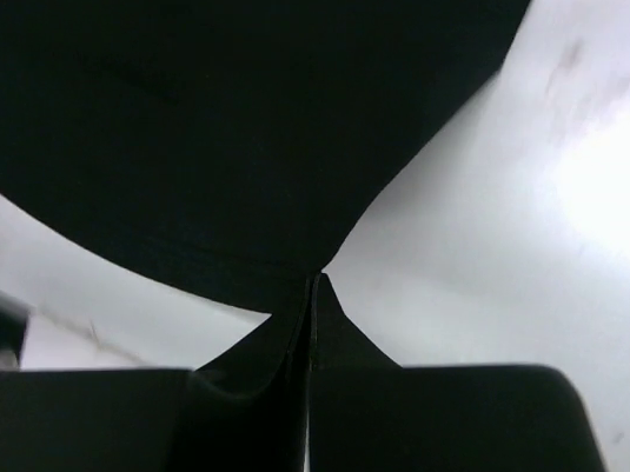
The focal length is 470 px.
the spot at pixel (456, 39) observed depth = 10.5 inches.
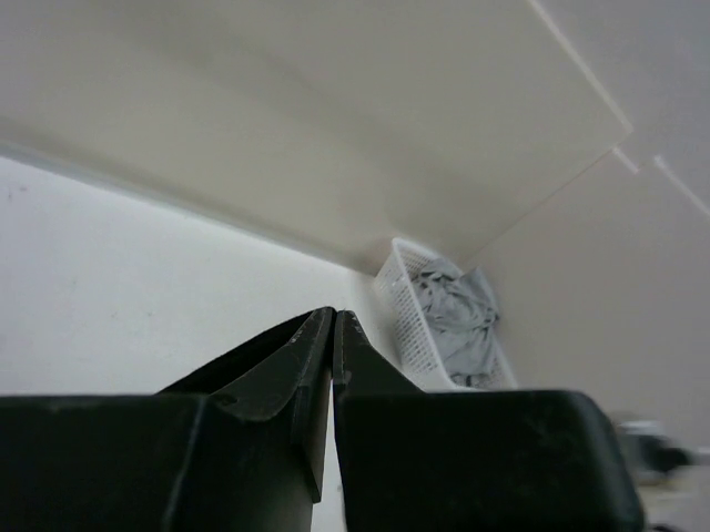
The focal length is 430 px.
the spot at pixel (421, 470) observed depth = 1.2 inches.
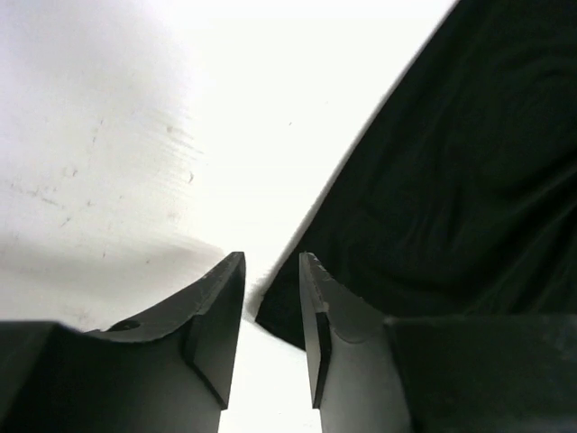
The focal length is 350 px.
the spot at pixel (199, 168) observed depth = 6.9 inches.
